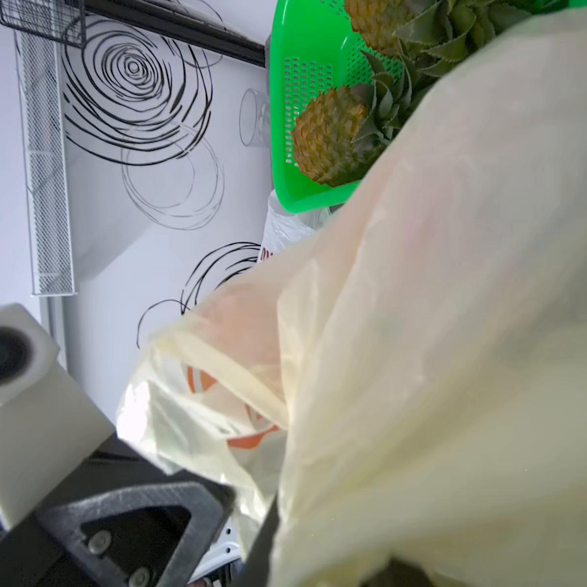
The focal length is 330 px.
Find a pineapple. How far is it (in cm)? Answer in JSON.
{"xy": [349, 123], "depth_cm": 32.6}
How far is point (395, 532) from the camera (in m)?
0.07
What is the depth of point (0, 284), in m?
0.52
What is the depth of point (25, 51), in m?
0.48
